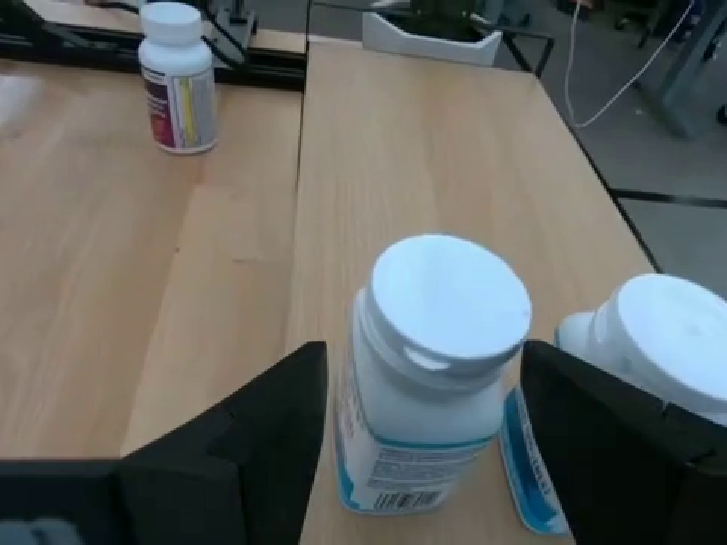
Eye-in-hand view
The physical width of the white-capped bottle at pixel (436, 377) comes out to 4cm.
